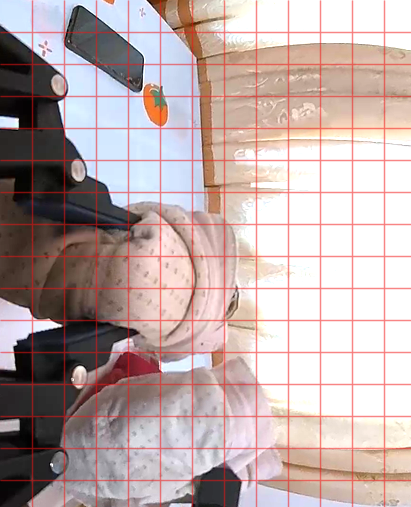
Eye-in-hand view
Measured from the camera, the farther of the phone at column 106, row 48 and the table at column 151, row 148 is the table.
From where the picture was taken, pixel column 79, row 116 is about 267 millimeters away.
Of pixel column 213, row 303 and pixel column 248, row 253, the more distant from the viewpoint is pixel column 248, row 253.
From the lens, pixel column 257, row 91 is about 549 millimeters away.
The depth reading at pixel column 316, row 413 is 568 millimeters.
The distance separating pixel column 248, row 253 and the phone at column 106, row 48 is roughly 471 millimeters.
